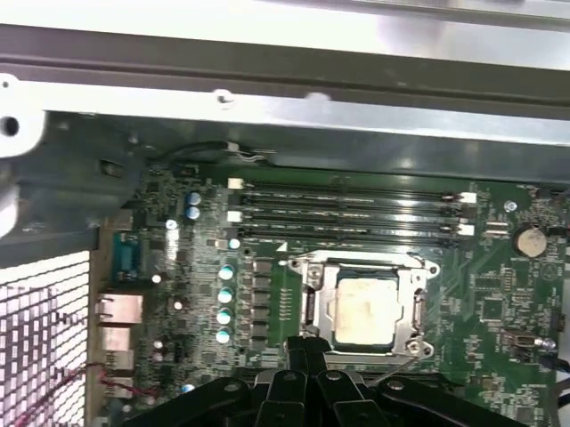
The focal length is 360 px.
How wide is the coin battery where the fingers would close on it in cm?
~2 cm
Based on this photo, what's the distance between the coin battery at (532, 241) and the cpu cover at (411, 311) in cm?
~10 cm
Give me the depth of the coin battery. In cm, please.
~24 cm
